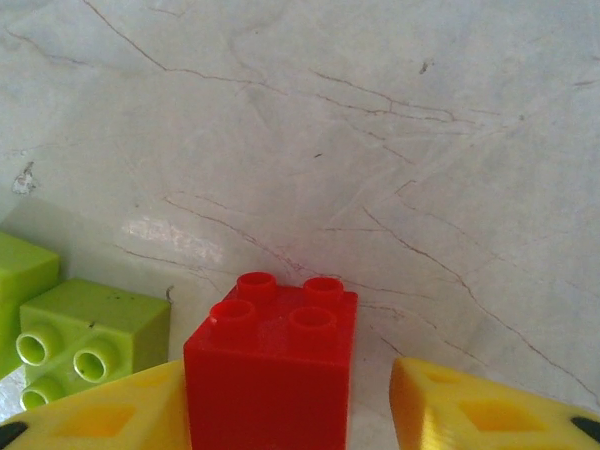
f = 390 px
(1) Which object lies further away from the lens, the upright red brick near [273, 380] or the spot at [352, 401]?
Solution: the spot at [352, 401]
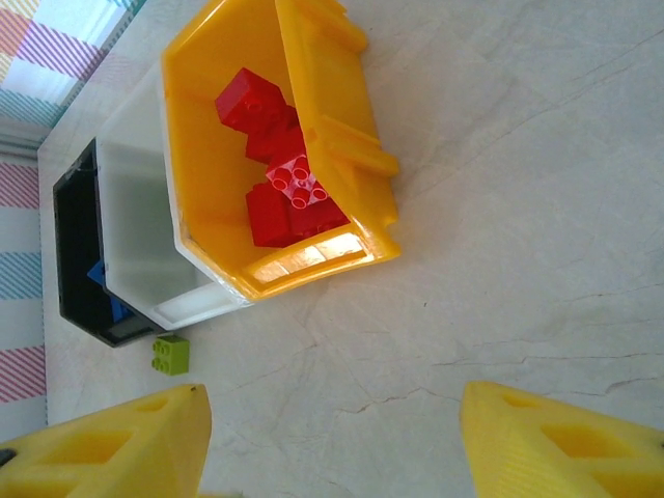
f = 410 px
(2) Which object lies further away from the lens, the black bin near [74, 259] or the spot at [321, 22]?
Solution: the black bin near [74, 259]
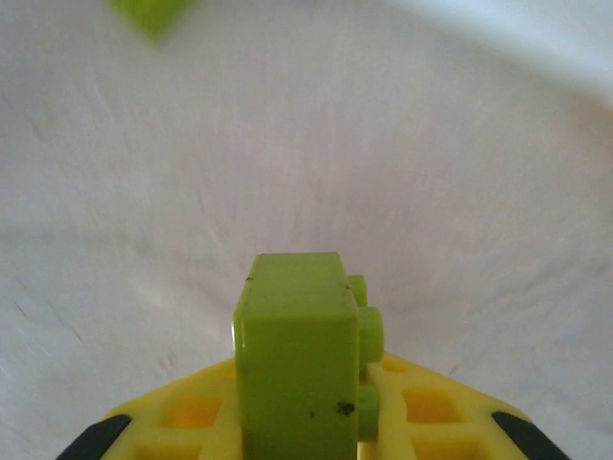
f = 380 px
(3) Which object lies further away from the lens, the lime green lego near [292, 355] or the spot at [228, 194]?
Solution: the spot at [228, 194]
